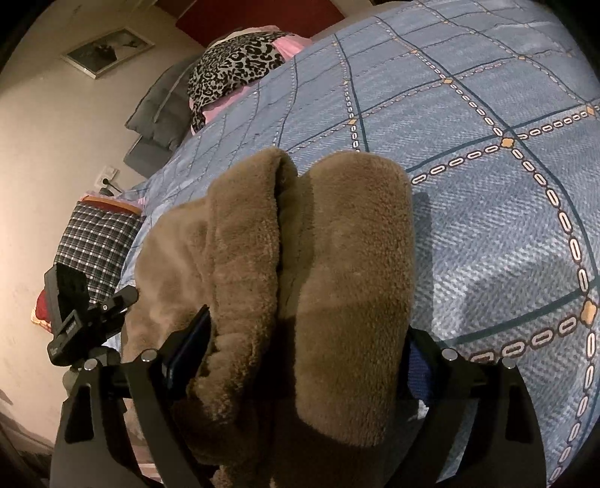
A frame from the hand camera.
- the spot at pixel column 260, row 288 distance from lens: 4 in
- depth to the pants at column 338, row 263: 4 in
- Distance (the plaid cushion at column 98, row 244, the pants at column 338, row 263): 35 in
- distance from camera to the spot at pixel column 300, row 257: 4 in
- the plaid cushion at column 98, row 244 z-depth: 24 in
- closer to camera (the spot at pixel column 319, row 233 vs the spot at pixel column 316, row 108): the spot at pixel column 319, row 233
